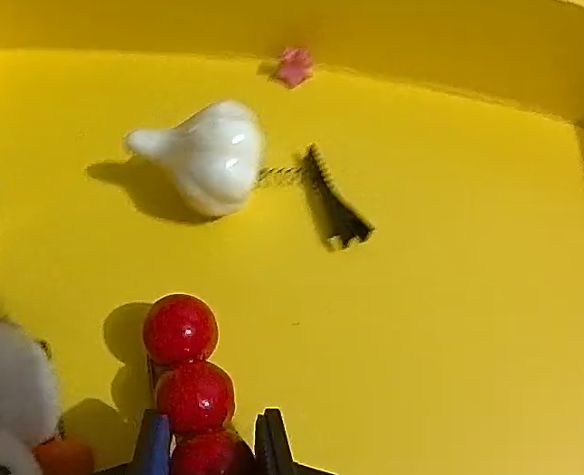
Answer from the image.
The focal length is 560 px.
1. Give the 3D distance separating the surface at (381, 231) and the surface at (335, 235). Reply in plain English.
Around 1.5 centimeters.
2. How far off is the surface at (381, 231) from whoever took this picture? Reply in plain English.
The depth is 17.4 centimeters.
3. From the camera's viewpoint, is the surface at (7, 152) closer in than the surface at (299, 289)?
no
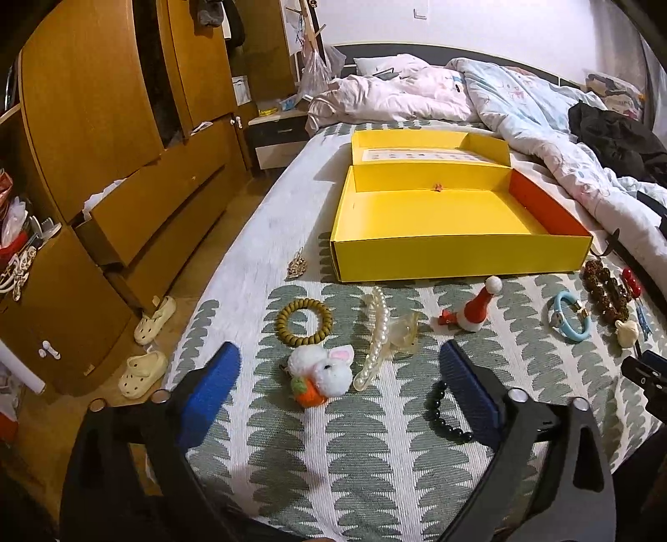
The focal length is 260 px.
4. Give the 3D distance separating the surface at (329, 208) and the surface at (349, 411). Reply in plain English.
Around 31.4 centimeters.
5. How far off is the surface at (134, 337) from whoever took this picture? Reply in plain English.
The depth is 77.7 centimeters.
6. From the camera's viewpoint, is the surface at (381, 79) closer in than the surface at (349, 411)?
no
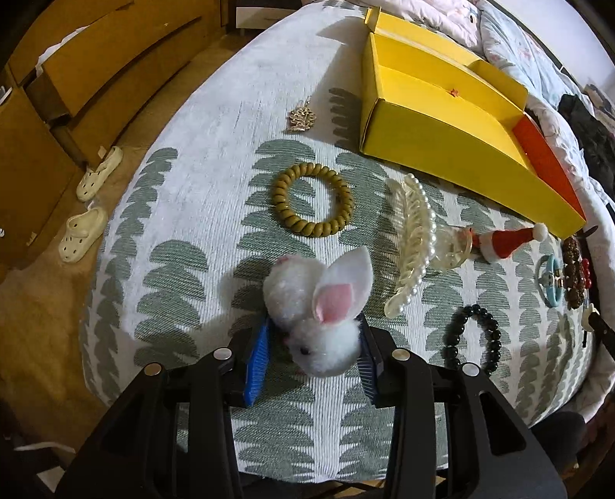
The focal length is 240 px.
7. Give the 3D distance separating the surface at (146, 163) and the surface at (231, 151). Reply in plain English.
Around 9.8 centimeters.
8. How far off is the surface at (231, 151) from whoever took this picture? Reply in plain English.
The depth is 17.3 centimeters.
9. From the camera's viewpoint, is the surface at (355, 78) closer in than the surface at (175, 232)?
no
